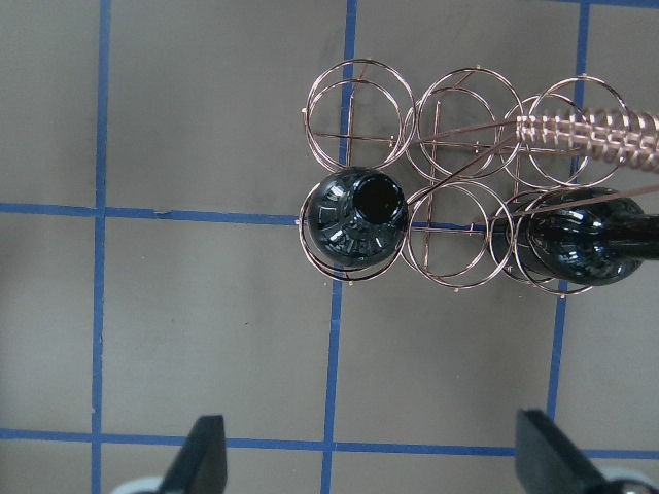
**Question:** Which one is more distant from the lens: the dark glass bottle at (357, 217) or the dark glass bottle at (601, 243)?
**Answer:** The dark glass bottle at (601, 243)

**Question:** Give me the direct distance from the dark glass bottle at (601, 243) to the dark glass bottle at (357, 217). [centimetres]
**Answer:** About 18.0 centimeters

